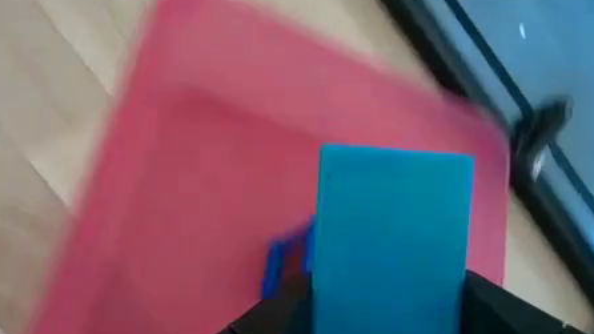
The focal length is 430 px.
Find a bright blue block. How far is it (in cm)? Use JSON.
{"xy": [392, 221], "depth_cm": 9.0}
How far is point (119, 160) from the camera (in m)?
0.209
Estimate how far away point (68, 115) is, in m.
0.203
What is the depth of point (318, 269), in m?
0.091
